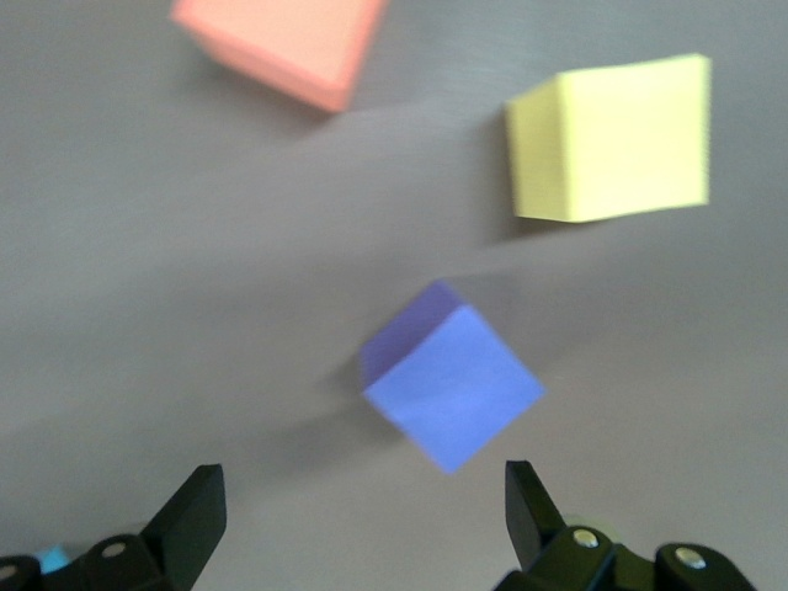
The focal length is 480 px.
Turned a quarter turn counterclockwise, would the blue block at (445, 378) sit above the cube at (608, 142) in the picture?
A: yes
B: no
B
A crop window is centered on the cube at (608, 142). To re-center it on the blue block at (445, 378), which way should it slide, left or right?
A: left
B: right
A
